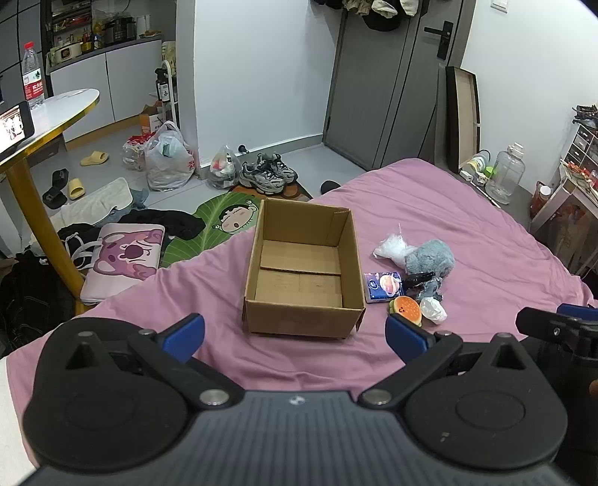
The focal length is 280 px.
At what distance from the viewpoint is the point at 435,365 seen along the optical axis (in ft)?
0.235

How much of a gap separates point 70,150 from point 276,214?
217.1 cm

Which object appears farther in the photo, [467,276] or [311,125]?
[311,125]

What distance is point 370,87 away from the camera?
1338 mm

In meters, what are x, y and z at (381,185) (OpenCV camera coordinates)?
(0.218, -0.168, 0.677)

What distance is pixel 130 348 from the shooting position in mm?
78

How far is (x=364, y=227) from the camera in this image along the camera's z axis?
570mm

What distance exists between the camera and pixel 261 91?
127.7cm

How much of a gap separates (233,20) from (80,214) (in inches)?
46.68

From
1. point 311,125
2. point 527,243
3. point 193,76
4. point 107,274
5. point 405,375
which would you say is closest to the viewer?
point 405,375

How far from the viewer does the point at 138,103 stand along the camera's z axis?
1764 mm

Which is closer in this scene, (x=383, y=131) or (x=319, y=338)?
(x=319, y=338)

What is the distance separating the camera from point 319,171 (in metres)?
1.562

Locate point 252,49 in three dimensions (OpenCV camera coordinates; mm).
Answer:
(-209, -969, 1073)

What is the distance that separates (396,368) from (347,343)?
85 mm

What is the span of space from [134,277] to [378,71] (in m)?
1.521

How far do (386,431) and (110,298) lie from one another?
47.4cm

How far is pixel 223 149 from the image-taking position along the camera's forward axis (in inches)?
47.79

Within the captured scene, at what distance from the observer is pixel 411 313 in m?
0.399

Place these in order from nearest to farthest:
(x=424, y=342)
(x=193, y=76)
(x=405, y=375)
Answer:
(x=405, y=375), (x=424, y=342), (x=193, y=76)

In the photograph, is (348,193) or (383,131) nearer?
(348,193)

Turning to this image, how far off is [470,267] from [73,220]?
1593 millimetres

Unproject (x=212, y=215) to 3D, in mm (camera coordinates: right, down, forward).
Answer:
(-374, -155, 1201)
